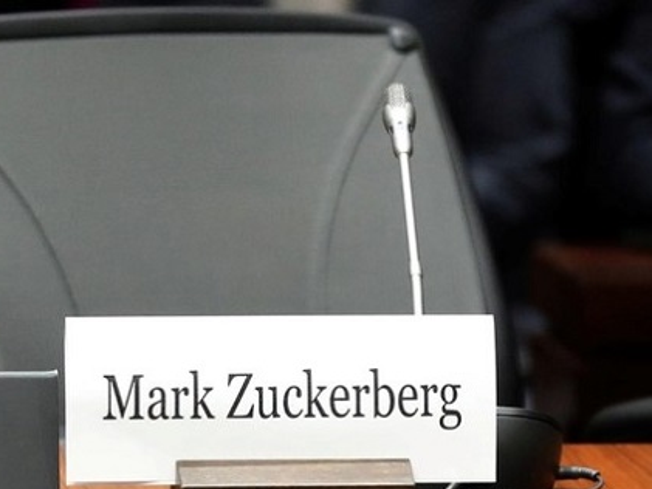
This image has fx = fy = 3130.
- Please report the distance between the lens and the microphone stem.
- 2.16 meters
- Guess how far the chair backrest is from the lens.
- 2.73 meters
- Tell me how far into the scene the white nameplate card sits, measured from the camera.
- 2.06 meters
